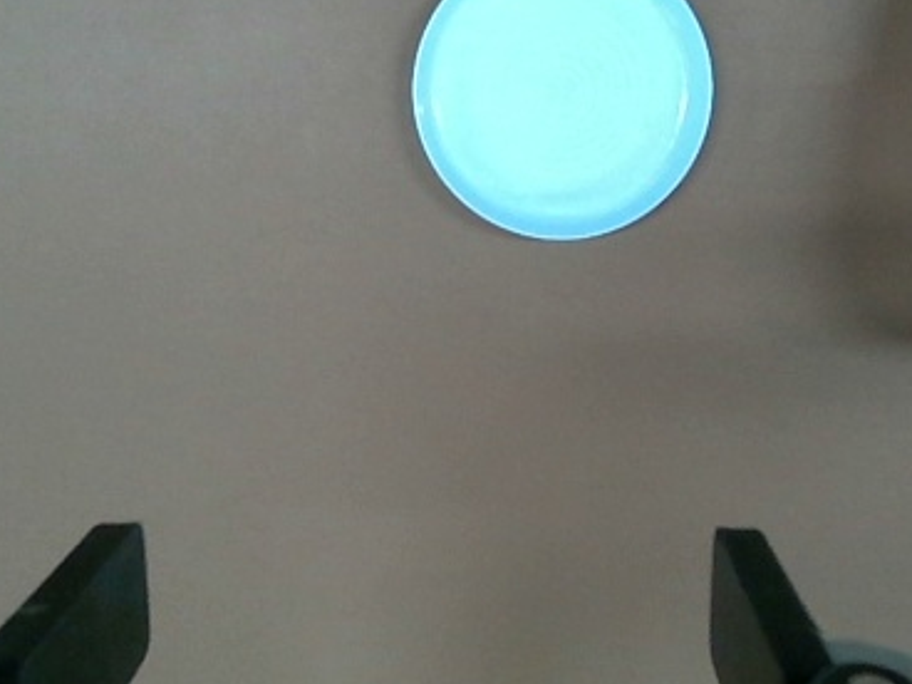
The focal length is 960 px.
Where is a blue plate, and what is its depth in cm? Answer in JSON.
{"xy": [561, 65], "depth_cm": 60.8}
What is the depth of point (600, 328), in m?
0.633
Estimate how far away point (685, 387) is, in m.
0.638
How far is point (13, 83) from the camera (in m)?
0.611
